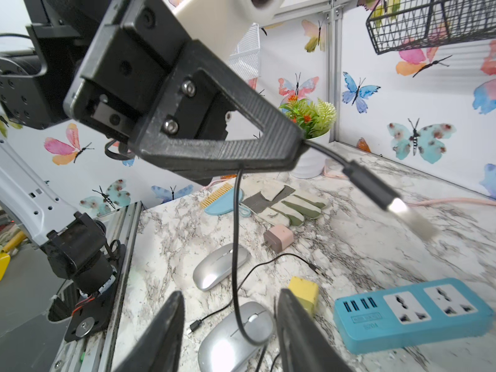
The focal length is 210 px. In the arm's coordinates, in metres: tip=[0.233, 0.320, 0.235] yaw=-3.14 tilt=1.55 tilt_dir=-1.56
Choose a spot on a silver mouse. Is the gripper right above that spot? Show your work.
Silver mouse: at (216, 351)
Going straight down, the gripper lands: below the image
Offset right in the image ≈ -0.058 m
Offset up in the image ≈ 0.084 m
Image right, in the arm's axes = (cos(yaw), sin(yaw)) = (cos(-3.14), sin(-3.14)) = (-1.000, -0.002)
Image up, in the arm's axes = (-sin(yaw), cos(yaw)) = (0.002, -1.000)
Move = offset right × image right + offset up × image up = -0.058 × (-1.000, -0.002) + 0.084 × (0.002, -1.000) = (0.058, -0.084) m
Target = tip + move = (0.233, 0.320) + (0.058, -0.084) = (0.291, 0.236) m
Length of the move = √(0.058² + (-0.084)²) = 0.102 m
Lined up (within 0.02 m)? 0.102 ≥ 0.02, so no
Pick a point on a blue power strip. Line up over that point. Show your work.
Blue power strip: at (409, 315)
Going straight down, the gripper lands: below the image
Offset right in the image ≈ 0.178 m
Offset up in the image ≈ 0.089 m
Image right, in the arm's axes = (cos(yaw), sin(yaw)) = (cos(-3.14), sin(-3.14)) = (-1.000, -0.002)
Image up, in the arm's axes = (-sin(yaw), cos(yaw)) = (0.002, -1.000)
Move = offset right × image right + offset up × image up = 0.178 × (-1.000, -0.002) + 0.089 × (0.002, -1.000) = (-0.178, -0.089) m
Target = tip + move = (0.233, 0.320) + (-0.178, -0.089) = (0.055, 0.231) m
Length of the move = √((-0.178)² + (-0.089)²) = 0.199 m
Lined up before the move (within 0.02 m)? 0.199 ≥ 0.02, so no
